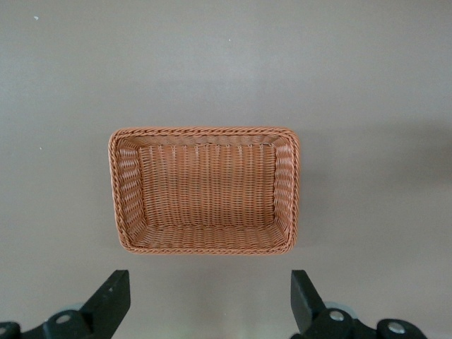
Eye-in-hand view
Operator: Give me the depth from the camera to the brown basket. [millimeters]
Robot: Maybe 557 millimeters.
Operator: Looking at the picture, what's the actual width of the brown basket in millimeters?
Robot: Somewhere near 236 millimeters.
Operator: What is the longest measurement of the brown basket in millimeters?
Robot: Estimated 337 millimeters.
